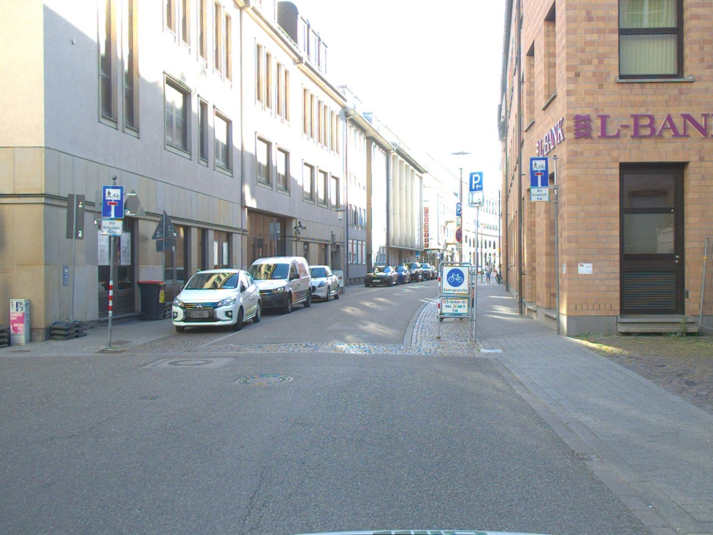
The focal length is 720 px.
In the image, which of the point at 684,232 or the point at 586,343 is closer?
the point at 586,343

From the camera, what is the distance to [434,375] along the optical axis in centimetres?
1003

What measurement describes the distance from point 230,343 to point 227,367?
3.98 m

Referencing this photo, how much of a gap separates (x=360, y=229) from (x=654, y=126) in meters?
40.8

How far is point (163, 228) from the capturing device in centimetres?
2144

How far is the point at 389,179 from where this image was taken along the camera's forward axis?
66.9 meters

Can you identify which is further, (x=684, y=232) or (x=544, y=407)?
(x=684, y=232)

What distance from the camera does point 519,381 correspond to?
9822 millimetres

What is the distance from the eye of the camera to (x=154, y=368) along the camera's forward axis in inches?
433

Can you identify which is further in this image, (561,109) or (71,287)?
(71,287)

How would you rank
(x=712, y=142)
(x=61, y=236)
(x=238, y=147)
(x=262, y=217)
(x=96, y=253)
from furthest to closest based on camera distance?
(x=262, y=217) > (x=238, y=147) > (x=96, y=253) > (x=61, y=236) > (x=712, y=142)

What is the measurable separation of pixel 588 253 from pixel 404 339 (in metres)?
4.32

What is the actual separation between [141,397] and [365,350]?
17.9ft

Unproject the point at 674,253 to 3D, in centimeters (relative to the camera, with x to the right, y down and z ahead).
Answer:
(695, -28, 1544)

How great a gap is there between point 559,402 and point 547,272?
10123 millimetres

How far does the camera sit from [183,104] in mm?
24584

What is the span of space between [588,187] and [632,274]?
211 cm

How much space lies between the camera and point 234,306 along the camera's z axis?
1784 cm

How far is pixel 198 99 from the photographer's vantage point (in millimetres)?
25410

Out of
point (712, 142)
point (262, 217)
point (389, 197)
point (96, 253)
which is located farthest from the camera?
point (389, 197)

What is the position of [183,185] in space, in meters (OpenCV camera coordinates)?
(-5.68, -2.57, 24.03)

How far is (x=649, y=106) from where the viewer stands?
15.1 metres

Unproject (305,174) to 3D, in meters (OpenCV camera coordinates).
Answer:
(-2.91, -5.10, 41.74)
